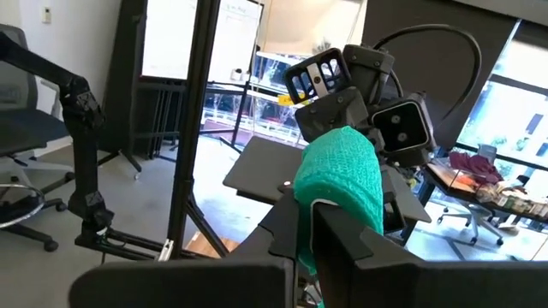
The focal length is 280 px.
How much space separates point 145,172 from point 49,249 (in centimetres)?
103.9

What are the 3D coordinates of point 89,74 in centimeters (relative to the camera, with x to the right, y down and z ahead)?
(-173.9, -73.9, 249.8)

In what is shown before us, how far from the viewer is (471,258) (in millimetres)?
2645

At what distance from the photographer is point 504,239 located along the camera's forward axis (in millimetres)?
3049

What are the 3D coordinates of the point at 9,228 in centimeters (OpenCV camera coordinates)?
(-152.5, 42.1, 154.4)

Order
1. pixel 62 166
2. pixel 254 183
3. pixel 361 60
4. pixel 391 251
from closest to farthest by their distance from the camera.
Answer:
pixel 391 251 < pixel 361 60 < pixel 254 183 < pixel 62 166

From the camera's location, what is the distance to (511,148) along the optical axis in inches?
128.23

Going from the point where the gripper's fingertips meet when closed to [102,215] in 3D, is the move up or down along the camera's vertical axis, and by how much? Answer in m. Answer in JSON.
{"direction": "down", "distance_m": 0.148}

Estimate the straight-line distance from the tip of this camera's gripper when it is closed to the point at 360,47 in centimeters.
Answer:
19.5

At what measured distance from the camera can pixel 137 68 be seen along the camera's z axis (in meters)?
2.348

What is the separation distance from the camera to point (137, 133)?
259.2 cm

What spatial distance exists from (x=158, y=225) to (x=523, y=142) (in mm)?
4008

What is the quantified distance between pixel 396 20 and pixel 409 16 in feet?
0.421

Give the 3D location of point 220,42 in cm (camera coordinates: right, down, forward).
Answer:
(-60.5, -116.0, 283.6)

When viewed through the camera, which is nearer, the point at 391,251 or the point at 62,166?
the point at 391,251

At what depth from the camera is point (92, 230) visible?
0.758 meters

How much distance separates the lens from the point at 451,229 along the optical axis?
3.086m

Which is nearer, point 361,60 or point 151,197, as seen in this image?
point 361,60

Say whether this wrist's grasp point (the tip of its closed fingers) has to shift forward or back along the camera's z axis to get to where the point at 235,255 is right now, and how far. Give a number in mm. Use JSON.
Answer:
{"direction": "back", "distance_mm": 50}

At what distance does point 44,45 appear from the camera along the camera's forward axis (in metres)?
2.100

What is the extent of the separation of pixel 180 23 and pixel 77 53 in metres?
0.911

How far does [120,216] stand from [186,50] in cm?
159.3

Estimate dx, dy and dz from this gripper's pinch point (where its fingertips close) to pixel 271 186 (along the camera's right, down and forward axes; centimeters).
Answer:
(-3.8, 10.6, 97.7)

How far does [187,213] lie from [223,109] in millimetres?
2996

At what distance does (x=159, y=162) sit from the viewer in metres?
2.751

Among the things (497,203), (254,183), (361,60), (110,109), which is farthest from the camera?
(110,109)

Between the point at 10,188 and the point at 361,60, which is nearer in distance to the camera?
the point at 361,60
